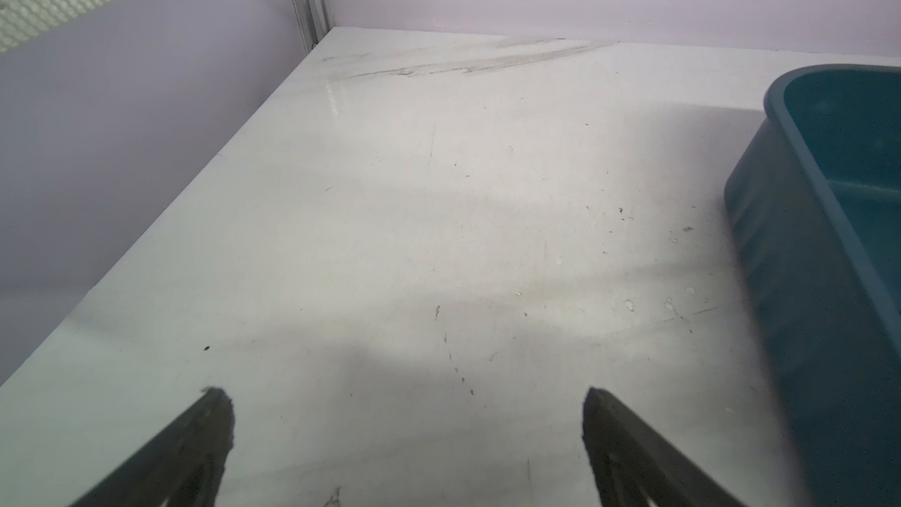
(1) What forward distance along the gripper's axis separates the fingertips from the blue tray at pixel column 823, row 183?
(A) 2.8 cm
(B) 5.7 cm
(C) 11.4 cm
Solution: B
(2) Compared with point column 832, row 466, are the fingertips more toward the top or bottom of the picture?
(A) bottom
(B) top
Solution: B
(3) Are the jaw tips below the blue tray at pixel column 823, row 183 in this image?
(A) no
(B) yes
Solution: B
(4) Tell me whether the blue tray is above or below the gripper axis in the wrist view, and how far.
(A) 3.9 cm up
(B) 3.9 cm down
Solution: A
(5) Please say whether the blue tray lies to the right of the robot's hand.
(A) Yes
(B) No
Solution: A
